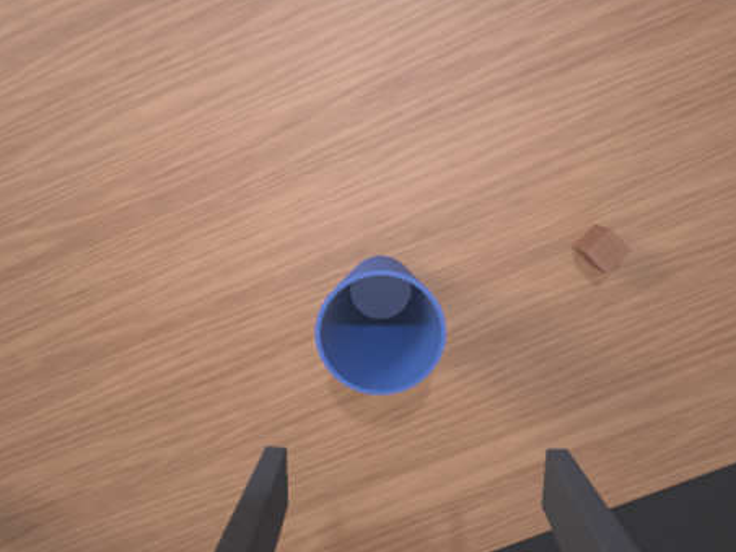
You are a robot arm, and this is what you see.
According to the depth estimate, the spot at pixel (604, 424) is 15.9 inches from the camera.
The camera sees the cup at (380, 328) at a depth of 14.4 inches.
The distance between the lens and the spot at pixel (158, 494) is 17.0 inches.
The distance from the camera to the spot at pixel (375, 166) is 14.0 inches.
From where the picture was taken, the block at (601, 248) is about 13.4 inches away.
